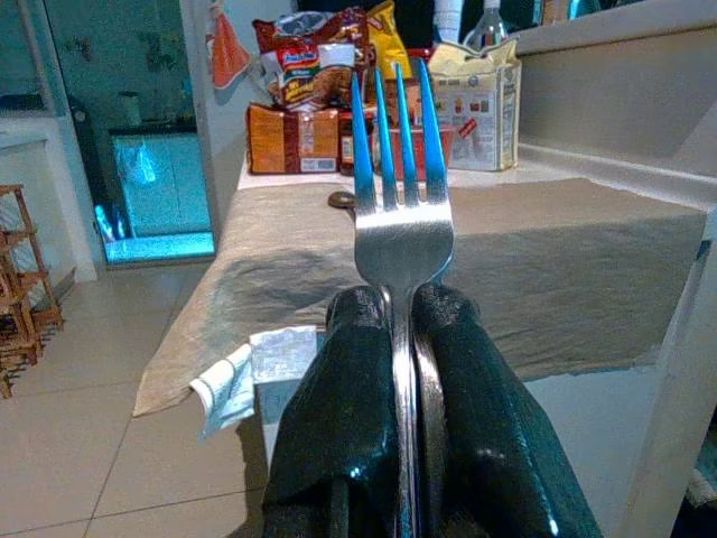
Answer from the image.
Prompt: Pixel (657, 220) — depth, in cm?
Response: roughly 51.5 cm

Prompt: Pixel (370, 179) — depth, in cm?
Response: roughly 12.8 cm

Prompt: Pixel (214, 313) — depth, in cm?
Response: roughly 42.3 cm

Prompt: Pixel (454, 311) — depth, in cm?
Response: roughly 8.5 cm

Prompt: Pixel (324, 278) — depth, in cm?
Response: roughly 45.0 cm

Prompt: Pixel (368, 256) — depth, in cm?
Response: roughly 11.6 cm

